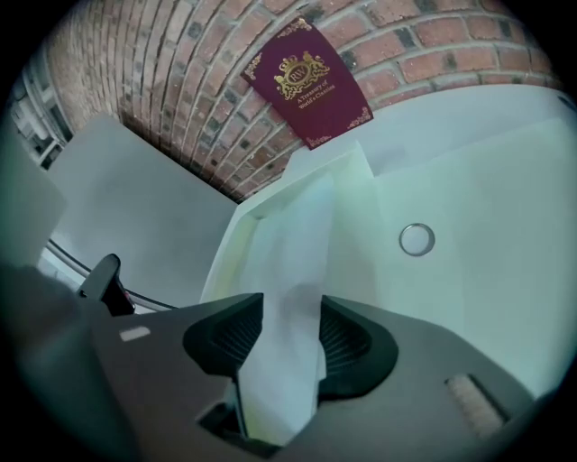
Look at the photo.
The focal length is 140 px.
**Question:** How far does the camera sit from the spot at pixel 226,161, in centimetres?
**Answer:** About 45 cm.

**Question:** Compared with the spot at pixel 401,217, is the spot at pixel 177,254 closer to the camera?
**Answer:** No.

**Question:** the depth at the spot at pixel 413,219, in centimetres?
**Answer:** About 9 cm.

